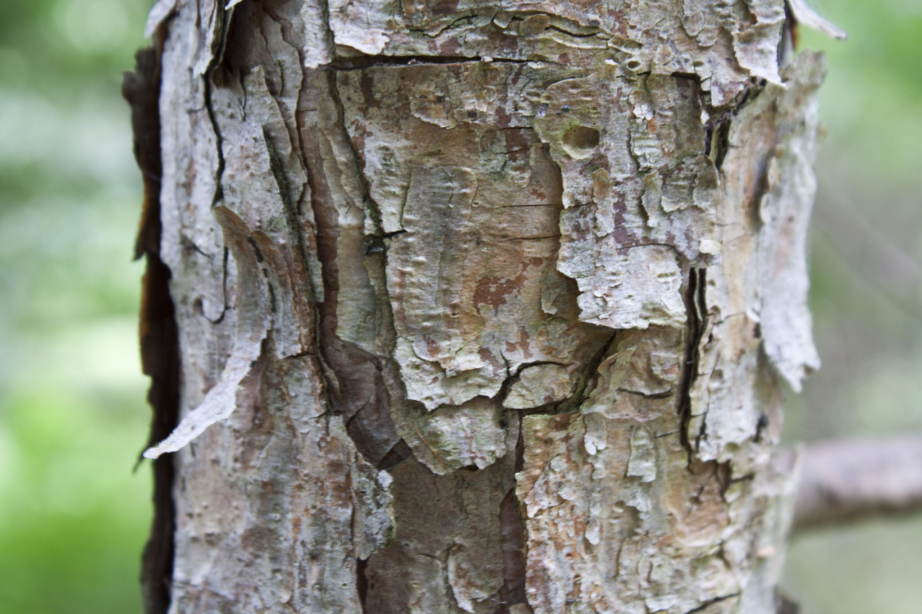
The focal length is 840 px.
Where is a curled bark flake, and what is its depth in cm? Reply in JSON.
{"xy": [241, 343], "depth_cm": 19.3}
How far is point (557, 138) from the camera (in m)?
0.173
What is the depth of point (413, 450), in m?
0.185
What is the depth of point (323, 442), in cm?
18.7
